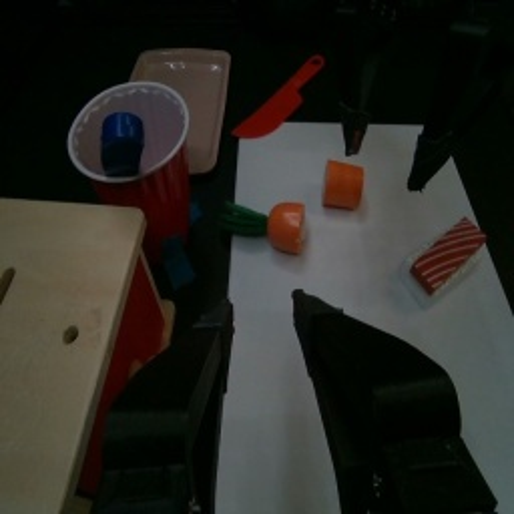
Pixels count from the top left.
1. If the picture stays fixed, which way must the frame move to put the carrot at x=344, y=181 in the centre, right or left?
Right.
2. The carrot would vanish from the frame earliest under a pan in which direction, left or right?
Left.
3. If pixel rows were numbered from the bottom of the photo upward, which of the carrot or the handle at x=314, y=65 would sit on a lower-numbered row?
The carrot.
